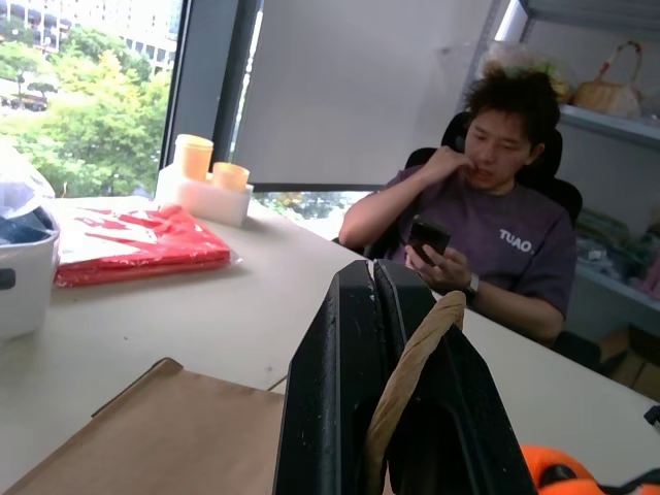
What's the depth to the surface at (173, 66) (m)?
around 1.043 m
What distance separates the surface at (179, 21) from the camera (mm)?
around 1012 mm
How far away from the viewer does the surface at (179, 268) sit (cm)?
around 48.6 cm
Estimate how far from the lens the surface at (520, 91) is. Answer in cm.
around 86.1 cm
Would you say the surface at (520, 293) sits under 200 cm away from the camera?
yes
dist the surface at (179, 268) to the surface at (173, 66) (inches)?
around 30.7 in
